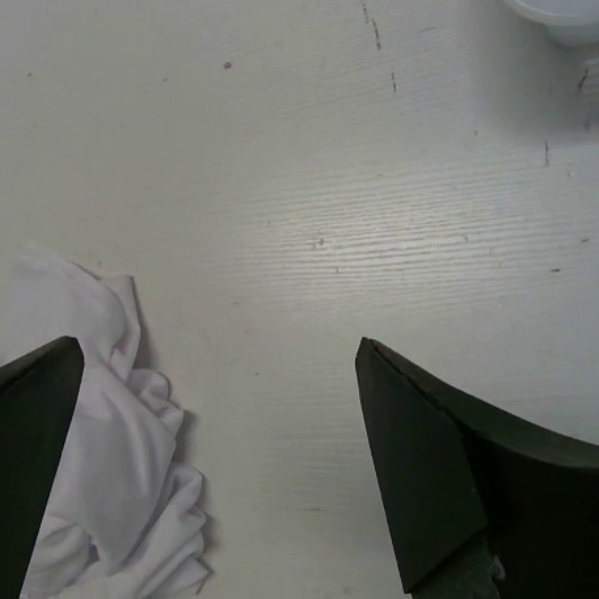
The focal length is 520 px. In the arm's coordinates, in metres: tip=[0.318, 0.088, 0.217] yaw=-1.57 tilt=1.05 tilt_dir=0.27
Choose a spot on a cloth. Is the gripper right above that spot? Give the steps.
Cloth: at (122, 523)
Going straight down, the gripper lands at: (364, 349)
Error right in the image ~ -0.153 m
Error up in the image ~ -0.118 m
Image right, in the arm's axes = (cos(yaw), sin(yaw)) = (cos(-1.57), sin(-1.57)) = (0.001, -1.000)
Image up, in the arm's axes = (-sin(yaw), cos(yaw)) = (1.000, 0.001)
Move = error right * image right + error up * image up = -0.153 * (0.001, -1.000) + (-0.118) * (1.000, 0.001) = (-0.118, 0.153) m
Goal = tip + move = (0.318, 0.088) + (-0.118, 0.153) = (0.200, 0.241) m
Distance to move = sqrt((-0.118)**2 + 0.153**2) = 0.193 m
Lined up (within 0.02 m)? 0.193 >= 0.02, so no
